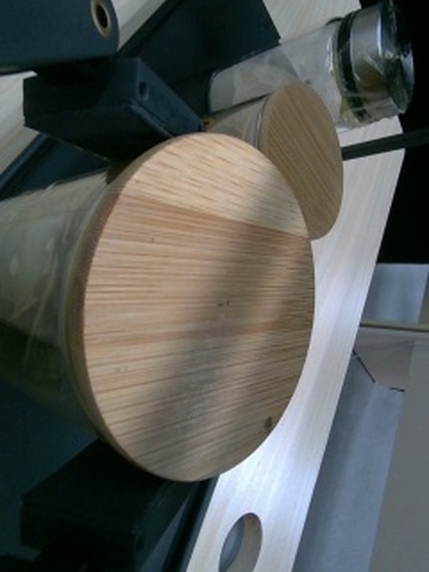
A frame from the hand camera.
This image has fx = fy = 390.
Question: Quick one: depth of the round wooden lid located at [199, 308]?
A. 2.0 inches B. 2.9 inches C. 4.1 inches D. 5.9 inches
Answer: B. 2.9 inches

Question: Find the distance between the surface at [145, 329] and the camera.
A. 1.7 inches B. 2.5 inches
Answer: B. 2.5 inches

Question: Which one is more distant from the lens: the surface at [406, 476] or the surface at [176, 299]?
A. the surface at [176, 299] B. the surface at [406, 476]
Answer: B. the surface at [406, 476]

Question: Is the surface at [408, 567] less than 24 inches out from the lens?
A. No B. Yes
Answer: A. No

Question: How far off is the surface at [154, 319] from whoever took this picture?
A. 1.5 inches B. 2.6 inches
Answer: B. 2.6 inches

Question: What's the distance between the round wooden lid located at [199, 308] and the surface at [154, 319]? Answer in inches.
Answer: 0.4 inches

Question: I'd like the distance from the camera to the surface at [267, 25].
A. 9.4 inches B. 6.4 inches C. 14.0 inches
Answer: C. 14.0 inches

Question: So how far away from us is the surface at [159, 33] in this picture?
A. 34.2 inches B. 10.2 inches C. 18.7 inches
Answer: B. 10.2 inches

